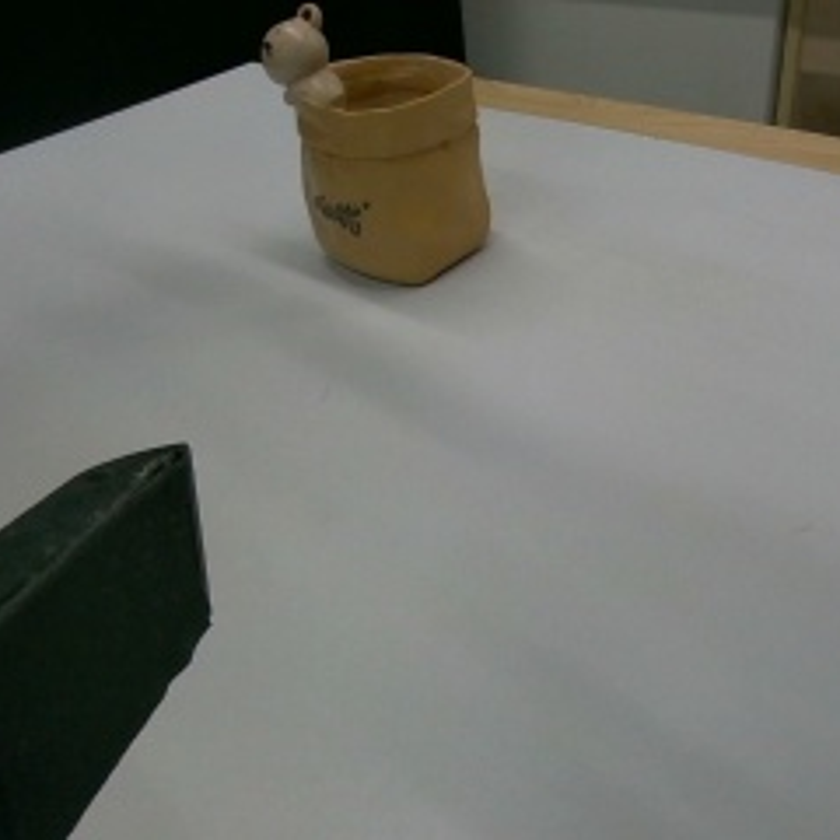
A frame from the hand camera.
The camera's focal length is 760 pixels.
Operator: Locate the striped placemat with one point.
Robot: I don't see a striped placemat.
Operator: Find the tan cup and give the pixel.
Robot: (393, 166)
